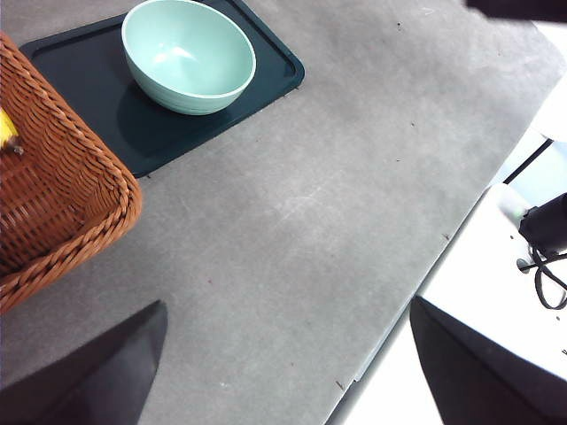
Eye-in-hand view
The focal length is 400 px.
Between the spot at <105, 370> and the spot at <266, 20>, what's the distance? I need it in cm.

roughly 51.3 centimeters

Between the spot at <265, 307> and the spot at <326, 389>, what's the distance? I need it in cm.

roughly 8.4 centimeters

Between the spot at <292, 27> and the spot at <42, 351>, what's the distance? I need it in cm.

roughly 45.8 centimeters

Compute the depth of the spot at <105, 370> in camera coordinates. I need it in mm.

roughly 89 millimeters

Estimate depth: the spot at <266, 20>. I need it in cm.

roughly 51.7 centimeters

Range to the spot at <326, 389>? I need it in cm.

roughly 33.9 centimeters

